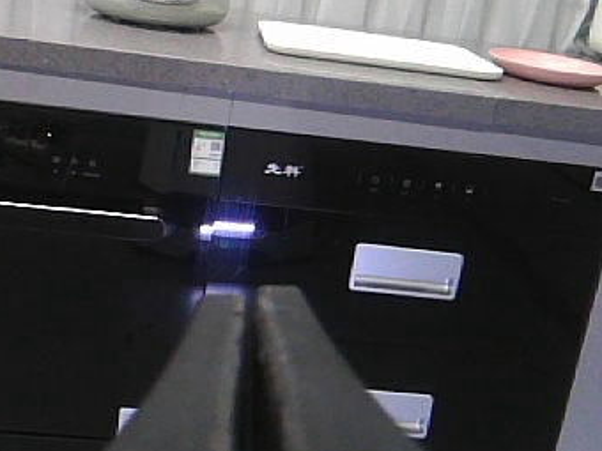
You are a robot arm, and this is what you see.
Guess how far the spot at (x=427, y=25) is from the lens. 185 centimeters or so.
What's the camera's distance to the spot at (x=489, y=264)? About 135 centimeters from the camera.
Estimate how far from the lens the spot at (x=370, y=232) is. About 130 centimeters.
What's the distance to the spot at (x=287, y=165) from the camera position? Looks like 124 centimeters.
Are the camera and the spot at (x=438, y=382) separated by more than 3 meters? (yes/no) No
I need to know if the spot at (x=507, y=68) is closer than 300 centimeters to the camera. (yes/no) Yes
